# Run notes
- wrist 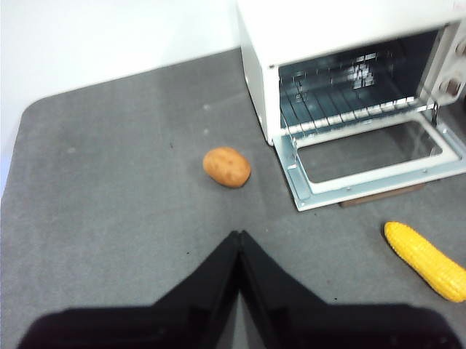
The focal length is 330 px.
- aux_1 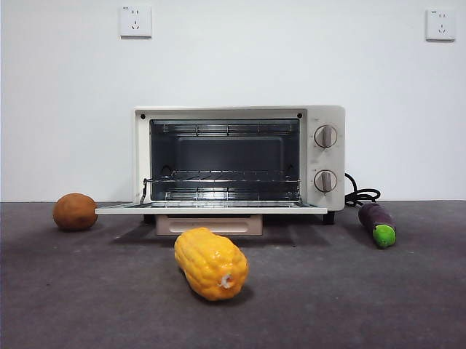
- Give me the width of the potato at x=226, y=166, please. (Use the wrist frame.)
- Approx. 8.7 centimetres.
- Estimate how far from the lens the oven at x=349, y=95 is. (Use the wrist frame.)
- Approx. 64.9 centimetres.
